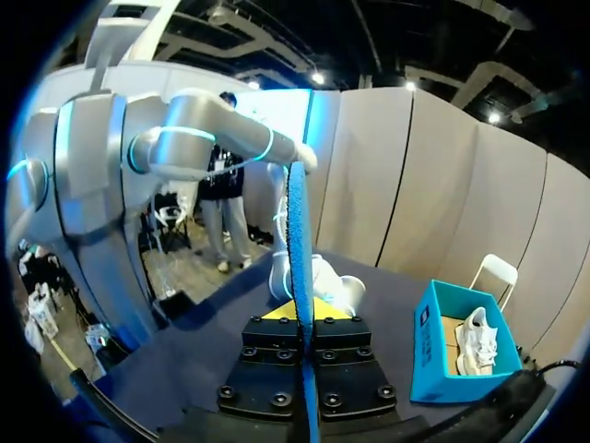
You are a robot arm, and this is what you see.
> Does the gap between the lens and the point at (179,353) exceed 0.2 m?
Yes.
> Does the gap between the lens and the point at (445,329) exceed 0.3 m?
Yes.
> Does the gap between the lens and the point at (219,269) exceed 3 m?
No.
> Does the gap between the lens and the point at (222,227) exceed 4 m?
No.
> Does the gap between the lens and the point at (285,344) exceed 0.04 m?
Yes.
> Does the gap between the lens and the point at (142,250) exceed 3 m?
No.
